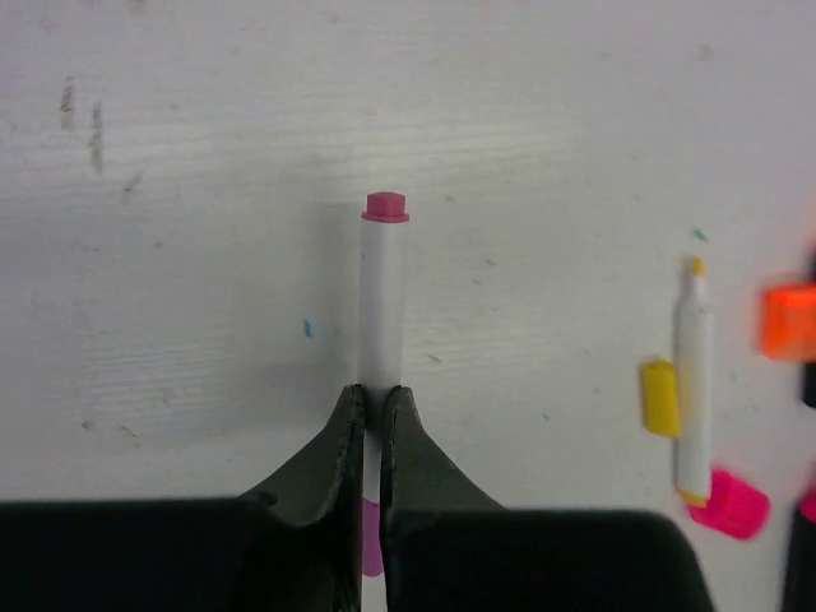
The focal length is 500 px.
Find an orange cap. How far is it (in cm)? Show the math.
Position in the image: (788, 306)
Edges: (788, 286), (788, 361)
Span in the image = 361 - 286 = 75 px
Physical span ≈ 3.3 cm
Distance from the camera = focal length · physical span / span in the image = 500 · 3.3 / 75 = 22.0 cm
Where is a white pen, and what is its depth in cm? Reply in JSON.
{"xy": [695, 334], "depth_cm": 20.5}
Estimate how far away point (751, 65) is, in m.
0.189
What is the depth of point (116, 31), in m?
0.140
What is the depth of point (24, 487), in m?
0.160
